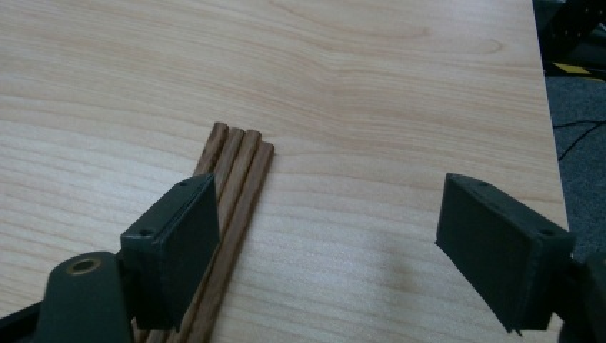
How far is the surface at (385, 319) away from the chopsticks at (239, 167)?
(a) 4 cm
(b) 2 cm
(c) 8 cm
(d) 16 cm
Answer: c
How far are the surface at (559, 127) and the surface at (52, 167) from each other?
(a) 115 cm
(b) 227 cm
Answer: a
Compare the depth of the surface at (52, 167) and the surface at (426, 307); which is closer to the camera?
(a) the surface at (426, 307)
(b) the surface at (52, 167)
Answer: a
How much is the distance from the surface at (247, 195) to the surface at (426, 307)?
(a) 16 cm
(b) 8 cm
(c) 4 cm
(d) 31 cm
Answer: b
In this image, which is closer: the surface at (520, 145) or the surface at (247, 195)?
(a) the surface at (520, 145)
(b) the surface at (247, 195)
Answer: b
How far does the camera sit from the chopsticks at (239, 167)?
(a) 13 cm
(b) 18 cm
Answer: a
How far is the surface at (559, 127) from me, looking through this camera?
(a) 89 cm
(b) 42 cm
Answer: a
